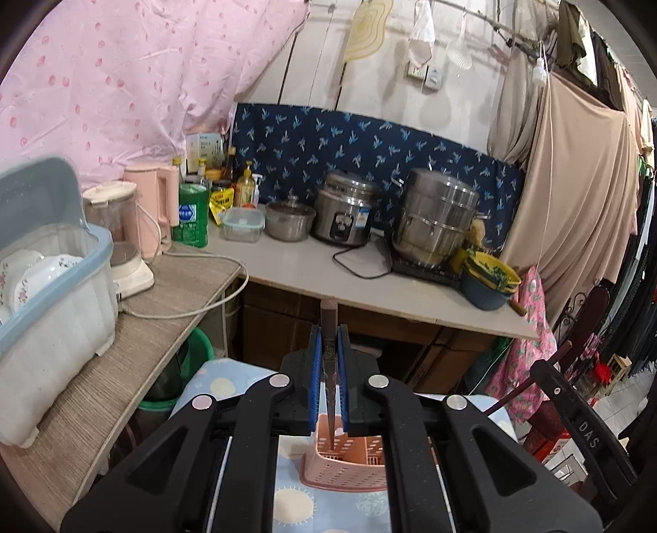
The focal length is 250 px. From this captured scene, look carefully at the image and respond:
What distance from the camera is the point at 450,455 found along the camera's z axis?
1.88 inches

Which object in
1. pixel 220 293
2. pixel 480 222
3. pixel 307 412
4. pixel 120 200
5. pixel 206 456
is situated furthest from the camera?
pixel 480 222

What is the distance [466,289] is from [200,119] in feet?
4.021

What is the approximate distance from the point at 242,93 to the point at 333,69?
450 millimetres

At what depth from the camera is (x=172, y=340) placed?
37.0 cm

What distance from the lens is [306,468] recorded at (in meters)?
0.254

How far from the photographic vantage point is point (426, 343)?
864 millimetres

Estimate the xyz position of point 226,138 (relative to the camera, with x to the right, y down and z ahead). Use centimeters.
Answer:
(-50.6, -62.5, 105.6)

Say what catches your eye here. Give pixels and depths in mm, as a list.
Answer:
- pink basket (345,471): 217 mm
- dotted blue cloth (230,386): 396 mm

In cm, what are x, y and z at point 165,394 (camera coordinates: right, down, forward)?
(-43.3, 34.1, 50.0)

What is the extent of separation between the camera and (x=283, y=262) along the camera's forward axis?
2.517 ft

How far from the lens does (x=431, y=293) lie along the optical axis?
31.35 inches

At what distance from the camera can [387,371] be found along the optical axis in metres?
1.160

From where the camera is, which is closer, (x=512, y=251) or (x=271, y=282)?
(x=271, y=282)

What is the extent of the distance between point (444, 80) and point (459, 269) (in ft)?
3.085

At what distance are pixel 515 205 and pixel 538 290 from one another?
0.423 meters

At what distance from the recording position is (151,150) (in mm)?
586

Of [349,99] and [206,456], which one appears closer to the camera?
[206,456]
